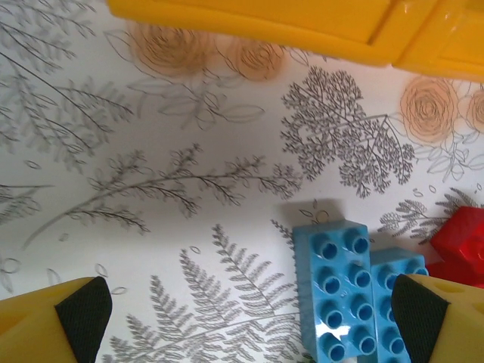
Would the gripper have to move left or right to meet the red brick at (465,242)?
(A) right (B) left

(A)

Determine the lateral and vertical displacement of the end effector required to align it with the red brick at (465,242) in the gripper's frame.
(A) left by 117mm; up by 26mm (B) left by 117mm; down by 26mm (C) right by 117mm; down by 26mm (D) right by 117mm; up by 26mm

(C)

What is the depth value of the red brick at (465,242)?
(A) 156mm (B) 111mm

(A)

